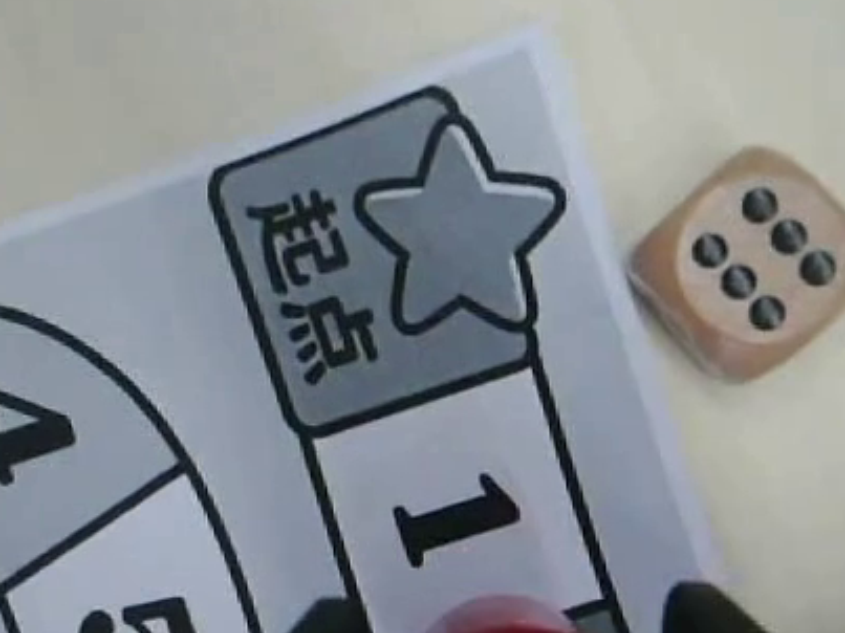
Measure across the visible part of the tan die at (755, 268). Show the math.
Actual span ≈ 2.9 cm
Opposite edges: (690, 193), (814, 335)
Span in the image = √((814 − 690)² + (335 − 193)²) = 189 px
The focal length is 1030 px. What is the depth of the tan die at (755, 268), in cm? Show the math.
Distance = focal length × actual span ÷ span in the image = 1030 × 2.9 ÷ 189 = 15.8 cm
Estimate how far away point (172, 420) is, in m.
0.199
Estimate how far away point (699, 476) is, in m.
0.190
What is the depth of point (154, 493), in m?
0.200
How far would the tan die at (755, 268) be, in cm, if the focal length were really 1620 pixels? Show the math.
Distance = focal length × actual span ÷ span in the image = 1620 × 2.9 ÷ 189 = 24.9 cm
